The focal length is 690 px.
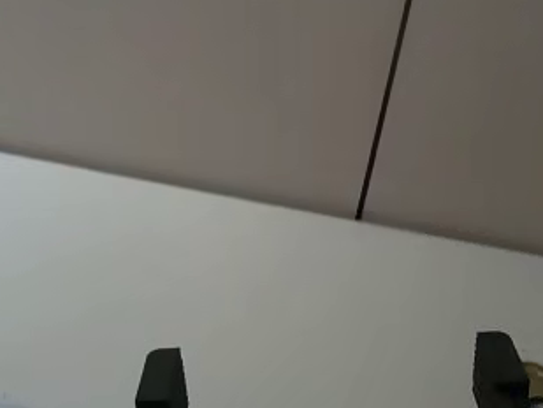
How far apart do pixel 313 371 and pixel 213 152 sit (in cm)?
18.7

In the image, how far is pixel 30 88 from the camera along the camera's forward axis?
49.9 centimetres

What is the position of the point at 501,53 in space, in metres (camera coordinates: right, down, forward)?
(0.148, -0.097, 0.434)

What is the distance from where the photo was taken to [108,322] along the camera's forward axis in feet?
1.311

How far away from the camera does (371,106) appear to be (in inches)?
18.36

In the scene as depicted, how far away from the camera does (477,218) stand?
1.642 ft

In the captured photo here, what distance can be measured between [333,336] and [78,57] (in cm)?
25.6

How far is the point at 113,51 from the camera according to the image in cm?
47.5

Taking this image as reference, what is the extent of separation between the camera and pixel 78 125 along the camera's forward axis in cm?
50.9

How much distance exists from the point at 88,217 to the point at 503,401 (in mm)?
363

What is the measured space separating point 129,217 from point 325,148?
0.471ft

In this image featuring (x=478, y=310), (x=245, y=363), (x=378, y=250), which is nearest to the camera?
(x=245, y=363)

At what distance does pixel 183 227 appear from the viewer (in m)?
0.476

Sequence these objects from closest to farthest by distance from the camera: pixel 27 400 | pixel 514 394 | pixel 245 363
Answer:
1. pixel 514 394
2. pixel 27 400
3. pixel 245 363

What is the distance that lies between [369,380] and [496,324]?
103 millimetres

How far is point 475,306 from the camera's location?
1.465 feet

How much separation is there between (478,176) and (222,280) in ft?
0.638

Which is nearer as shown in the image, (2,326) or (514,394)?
(514,394)

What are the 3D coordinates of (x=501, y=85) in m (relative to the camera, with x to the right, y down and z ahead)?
(0.152, -0.078, 0.445)

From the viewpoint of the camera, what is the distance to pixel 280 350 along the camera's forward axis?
0.396 meters

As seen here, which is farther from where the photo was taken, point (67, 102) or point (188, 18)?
point (67, 102)

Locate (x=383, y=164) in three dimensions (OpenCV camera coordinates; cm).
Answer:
(8.0, -2.8, 48.8)
